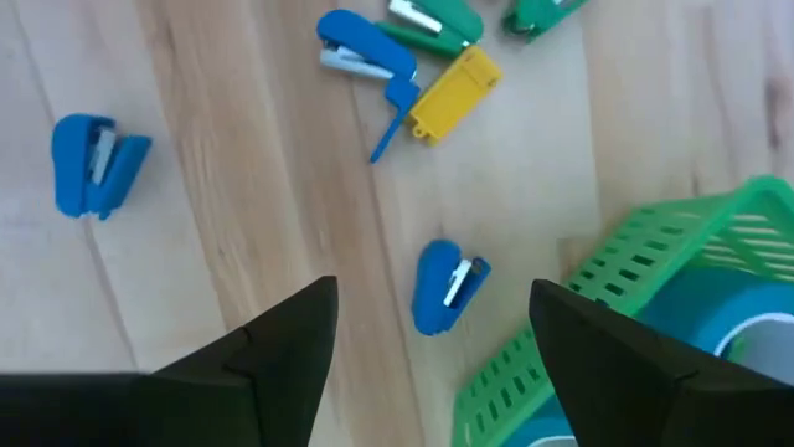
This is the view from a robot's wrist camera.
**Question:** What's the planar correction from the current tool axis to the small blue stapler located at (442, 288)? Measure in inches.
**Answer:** Right 0.3 inches, down 1.1 inches

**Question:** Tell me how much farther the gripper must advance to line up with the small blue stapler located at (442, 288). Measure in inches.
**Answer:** About 2.0 inches

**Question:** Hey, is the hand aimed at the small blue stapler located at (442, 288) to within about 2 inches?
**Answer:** Yep

